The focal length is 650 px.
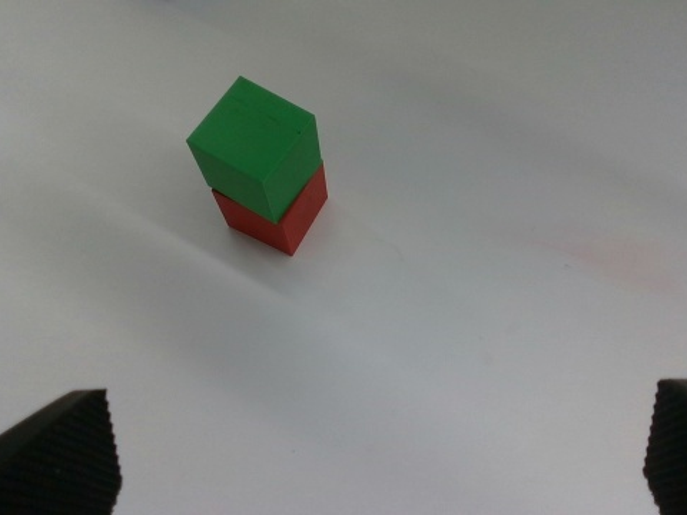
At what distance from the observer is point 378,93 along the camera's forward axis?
47.2cm

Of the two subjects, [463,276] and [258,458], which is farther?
[463,276]

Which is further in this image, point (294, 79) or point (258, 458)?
point (294, 79)

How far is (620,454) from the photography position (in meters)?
0.38

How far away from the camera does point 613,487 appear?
1.215ft

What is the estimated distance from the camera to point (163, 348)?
0.41m

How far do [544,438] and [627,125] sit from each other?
22.8 cm

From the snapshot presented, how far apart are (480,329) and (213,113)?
206mm

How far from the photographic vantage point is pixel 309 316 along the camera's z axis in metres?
0.41

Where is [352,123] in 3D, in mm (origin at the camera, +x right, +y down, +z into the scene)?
(7, -96, 463)

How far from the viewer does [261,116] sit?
0.34 meters

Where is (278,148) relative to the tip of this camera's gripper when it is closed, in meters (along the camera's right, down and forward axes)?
(-0.044, -0.088, 0.220)

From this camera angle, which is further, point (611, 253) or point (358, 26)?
point (358, 26)

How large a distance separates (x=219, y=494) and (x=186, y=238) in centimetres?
16.4

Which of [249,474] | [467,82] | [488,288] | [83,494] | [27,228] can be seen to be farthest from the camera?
[467,82]

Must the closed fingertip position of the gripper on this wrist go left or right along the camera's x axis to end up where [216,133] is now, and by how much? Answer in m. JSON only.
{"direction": "left", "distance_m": 0.076}

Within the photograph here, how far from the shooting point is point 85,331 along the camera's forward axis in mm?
417

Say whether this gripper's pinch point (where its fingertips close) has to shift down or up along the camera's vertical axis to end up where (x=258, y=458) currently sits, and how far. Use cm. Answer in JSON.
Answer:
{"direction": "down", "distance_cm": 8.7}

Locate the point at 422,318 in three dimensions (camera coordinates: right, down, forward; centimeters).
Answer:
(5.1, 3.9, 41.0)

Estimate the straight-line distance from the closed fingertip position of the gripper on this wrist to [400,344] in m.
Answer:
0.29

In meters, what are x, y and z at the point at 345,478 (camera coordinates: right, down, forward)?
(0.001, 0.129, 0.379)

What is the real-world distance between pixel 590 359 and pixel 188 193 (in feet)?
0.93

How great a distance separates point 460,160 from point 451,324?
11.8 centimetres

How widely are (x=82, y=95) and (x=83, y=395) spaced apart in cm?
42.1

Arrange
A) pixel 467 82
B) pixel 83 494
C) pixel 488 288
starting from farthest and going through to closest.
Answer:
pixel 467 82, pixel 488 288, pixel 83 494

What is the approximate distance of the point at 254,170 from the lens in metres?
0.33

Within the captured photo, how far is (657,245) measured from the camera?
0.42 m
